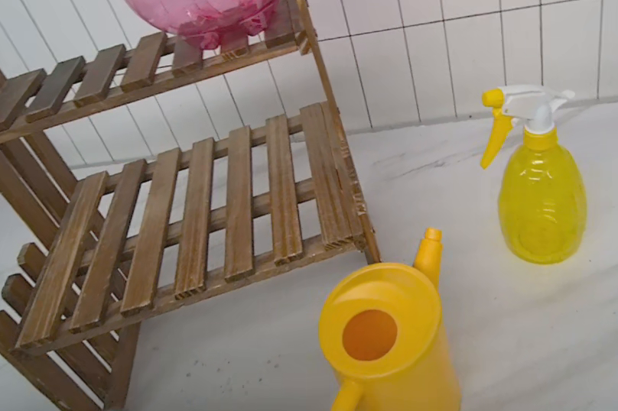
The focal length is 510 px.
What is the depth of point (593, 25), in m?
0.69
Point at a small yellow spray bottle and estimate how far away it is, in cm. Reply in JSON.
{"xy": [544, 199], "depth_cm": 48.9}
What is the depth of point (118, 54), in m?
0.49
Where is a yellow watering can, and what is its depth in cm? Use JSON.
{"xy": [381, 329], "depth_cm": 39.2}
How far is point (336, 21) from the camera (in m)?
0.74
